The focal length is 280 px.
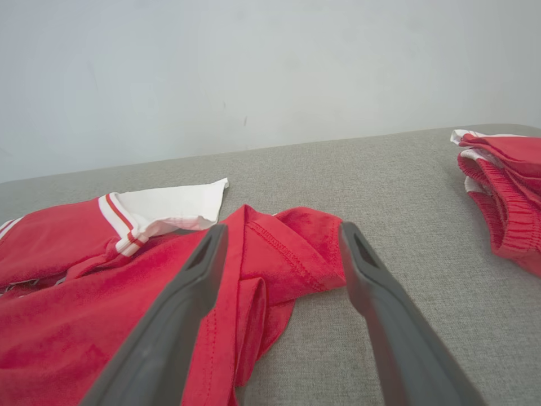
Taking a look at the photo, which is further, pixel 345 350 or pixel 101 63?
pixel 101 63

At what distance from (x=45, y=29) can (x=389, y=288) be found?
2.317 feet

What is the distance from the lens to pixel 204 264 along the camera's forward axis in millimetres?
87

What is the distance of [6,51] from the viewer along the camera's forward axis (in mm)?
547

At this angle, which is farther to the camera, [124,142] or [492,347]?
[124,142]

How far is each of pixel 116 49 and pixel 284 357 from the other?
593 millimetres

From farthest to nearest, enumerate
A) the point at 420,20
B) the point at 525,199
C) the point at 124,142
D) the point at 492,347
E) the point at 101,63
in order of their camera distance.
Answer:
the point at 124,142 > the point at 101,63 > the point at 420,20 > the point at 525,199 > the point at 492,347

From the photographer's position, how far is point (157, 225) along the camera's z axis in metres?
0.21

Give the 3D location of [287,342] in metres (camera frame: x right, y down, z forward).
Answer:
(0.010, 0.085, 0.161)

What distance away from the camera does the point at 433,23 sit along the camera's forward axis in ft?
1.46

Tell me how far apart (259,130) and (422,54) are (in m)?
0.32

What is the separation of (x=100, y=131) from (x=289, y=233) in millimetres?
593

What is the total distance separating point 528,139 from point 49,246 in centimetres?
40.9

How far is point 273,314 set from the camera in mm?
168

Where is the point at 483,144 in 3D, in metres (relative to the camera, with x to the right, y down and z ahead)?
(0.170, -0.047, 0.207)

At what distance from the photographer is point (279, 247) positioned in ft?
0.57

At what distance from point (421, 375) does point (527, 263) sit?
168 millimetres

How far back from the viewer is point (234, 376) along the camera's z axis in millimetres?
136

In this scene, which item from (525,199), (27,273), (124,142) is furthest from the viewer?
(124,142)

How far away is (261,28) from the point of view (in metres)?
0.48

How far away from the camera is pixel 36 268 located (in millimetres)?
212

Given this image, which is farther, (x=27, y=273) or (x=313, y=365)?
(x=27, y=273)

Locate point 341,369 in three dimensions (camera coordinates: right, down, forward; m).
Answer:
(0.040, 0.093, 0.144)
